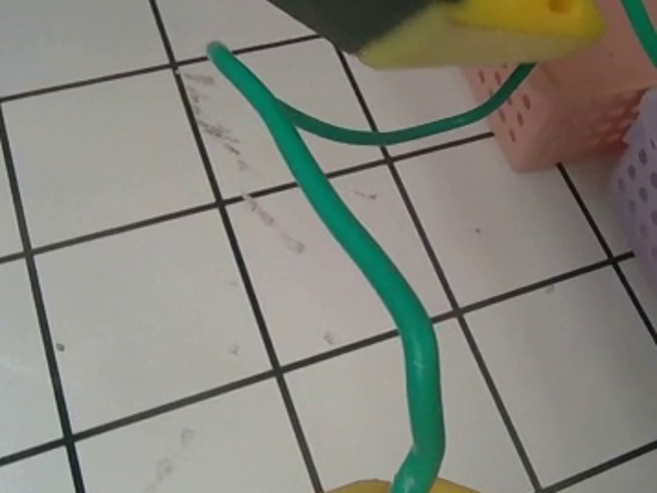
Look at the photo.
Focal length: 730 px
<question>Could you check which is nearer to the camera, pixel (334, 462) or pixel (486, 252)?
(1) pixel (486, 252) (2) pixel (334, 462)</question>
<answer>(2)</answer>
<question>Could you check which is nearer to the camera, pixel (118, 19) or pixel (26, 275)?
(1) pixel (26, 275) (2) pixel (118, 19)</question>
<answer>(1)</answer>
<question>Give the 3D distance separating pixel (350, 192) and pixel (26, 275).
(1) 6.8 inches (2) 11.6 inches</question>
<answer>(1)</answer>
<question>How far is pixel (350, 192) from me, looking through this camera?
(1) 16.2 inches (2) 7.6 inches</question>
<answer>(1)</answer>
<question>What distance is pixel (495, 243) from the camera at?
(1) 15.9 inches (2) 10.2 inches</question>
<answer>(1)</answer>
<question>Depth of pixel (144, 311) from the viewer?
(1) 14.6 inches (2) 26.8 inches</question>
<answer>(1)</answer>
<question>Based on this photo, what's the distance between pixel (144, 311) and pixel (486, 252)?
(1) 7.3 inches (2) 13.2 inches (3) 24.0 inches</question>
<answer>(1)</answer>
